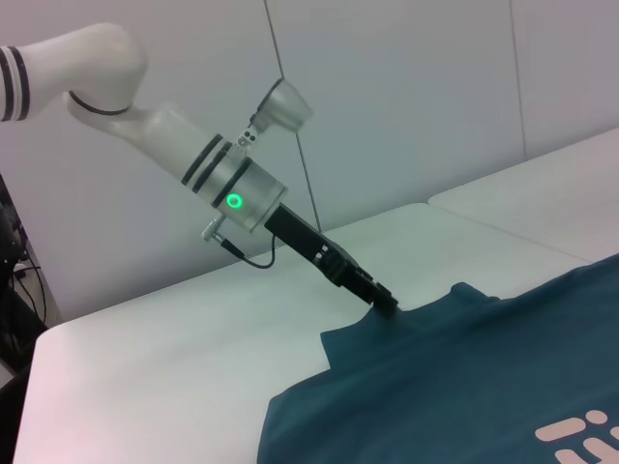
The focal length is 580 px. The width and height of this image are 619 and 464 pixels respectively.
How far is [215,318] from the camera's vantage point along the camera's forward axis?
28.35 inches

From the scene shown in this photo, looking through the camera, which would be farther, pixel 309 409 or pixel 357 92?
pixel 357 92

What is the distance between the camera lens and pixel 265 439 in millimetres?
470

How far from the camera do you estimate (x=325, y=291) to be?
2.353ft

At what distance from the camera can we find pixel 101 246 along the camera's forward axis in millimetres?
841

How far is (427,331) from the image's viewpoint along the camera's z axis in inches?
22.52

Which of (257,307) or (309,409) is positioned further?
(257,307)

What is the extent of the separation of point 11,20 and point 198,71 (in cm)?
23.2

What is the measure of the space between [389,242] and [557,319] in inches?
12.17

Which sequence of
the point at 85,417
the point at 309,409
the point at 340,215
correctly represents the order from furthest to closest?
the point at 340,215 > the point at 85,417 > the point at 309,409

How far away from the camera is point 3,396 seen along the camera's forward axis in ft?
2.346

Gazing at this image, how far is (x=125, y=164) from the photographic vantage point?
2.689 ft

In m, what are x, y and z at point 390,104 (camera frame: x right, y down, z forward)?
(0.117, -0.202, 0.917)

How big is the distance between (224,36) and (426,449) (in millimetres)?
611

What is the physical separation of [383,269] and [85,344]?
0.383m

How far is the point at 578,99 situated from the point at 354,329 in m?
0.676

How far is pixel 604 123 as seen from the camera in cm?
105.7

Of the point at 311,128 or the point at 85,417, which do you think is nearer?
the point at 85,417

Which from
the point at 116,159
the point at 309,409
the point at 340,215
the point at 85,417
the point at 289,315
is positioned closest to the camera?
the point at 309,409

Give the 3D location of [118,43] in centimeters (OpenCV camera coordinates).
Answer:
(-17.1, -16.6, 51.3)

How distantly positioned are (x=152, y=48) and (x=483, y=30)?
51.0 centimetres

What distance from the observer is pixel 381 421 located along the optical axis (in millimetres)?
461

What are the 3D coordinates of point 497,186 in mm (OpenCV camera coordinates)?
(286, -76, 924)
